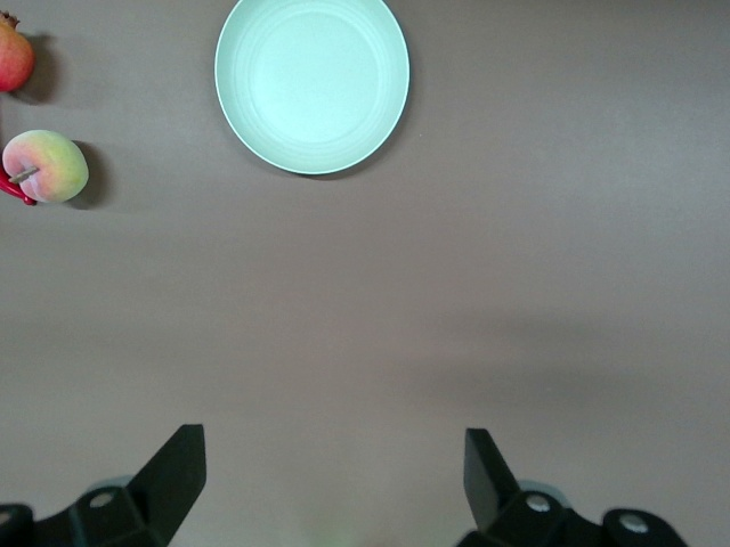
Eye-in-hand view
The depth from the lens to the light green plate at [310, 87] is 531 millimeters.
